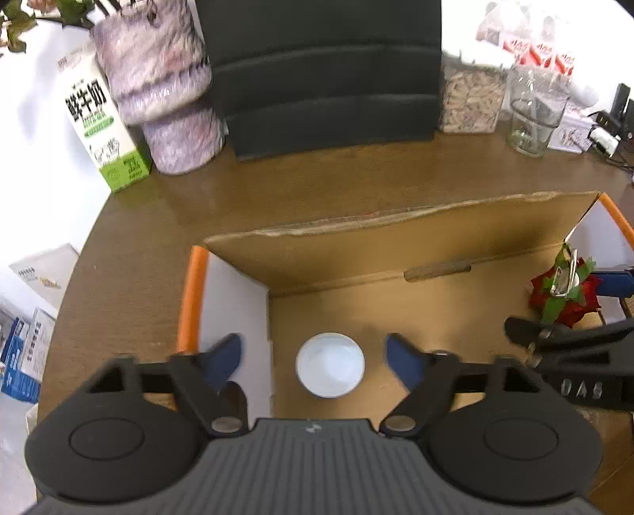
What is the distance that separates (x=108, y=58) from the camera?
20.6cm

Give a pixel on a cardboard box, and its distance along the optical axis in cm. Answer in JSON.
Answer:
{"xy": [357, 254], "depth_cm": 19.7}

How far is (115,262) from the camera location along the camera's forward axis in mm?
280

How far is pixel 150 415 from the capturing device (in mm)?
56

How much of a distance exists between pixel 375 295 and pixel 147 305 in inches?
7.87

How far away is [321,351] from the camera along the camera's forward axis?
179 millimetres

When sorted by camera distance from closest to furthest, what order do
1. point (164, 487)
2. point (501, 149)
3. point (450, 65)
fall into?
point (164, 487)
point (450, 65)
point (501, 149)

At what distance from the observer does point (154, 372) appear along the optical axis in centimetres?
8.2

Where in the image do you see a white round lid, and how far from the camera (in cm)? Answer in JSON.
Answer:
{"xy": [330, 365], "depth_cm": 17.4}

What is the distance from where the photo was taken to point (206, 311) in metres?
0.153

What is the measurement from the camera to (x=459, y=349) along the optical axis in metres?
0.182

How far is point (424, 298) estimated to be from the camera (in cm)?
20.8

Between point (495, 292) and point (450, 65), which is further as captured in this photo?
point (450, 65)

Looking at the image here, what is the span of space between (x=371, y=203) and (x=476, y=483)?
265mm

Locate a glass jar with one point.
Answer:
(535, 115)

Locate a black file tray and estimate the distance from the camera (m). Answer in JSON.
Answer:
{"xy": [321, 71], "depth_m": 0.271}

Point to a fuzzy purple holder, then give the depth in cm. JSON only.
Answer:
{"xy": [167, 91], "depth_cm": 25.7}

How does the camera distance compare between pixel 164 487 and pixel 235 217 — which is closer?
pixel 164 487

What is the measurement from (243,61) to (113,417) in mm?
325

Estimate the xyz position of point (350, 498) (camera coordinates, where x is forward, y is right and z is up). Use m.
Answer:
(0.038, 0.006, -0.039)

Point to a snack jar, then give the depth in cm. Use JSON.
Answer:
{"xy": [470, 99], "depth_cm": 29.5}

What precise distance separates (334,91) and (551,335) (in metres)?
0.307

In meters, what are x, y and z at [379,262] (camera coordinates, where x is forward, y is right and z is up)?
(0.207, 0.046, 0.002)
